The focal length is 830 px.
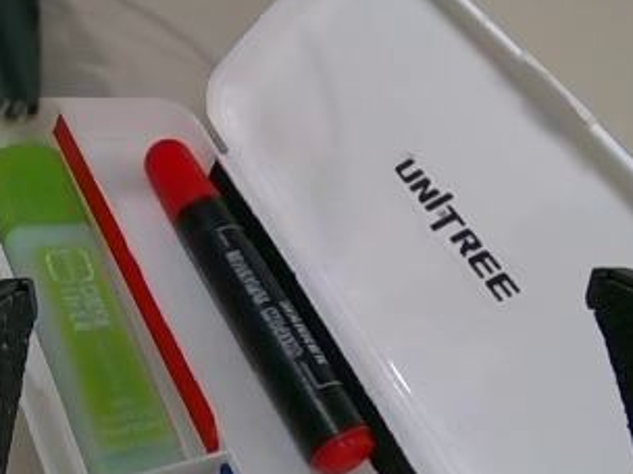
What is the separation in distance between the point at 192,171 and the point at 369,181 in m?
0.06

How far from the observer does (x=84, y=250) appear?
22.3cm

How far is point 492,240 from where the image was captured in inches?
8.85

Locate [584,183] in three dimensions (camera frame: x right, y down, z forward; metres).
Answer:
(0.068, -0.013, 0.215)

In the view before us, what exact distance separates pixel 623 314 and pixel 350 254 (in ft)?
0.50

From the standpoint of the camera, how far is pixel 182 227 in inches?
9.83

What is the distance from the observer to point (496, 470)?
8.33 inches

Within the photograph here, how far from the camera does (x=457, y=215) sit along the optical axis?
0.23 meters

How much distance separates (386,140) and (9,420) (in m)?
0.17

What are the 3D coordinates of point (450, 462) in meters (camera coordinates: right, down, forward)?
(0.035, 0.059, 0.218)

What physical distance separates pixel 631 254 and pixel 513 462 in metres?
0.06

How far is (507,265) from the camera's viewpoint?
22.1 centimetres

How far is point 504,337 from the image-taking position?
218 mm

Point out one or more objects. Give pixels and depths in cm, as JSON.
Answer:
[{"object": "lime-green marker", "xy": [76, 337], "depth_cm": 20.4}, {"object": "red marker", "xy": [255, 306], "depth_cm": 22.8}]

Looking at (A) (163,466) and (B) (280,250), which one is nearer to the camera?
(A) (163,466)

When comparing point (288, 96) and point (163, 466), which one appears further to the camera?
point (288, 96)

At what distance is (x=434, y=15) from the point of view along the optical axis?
24.9cm
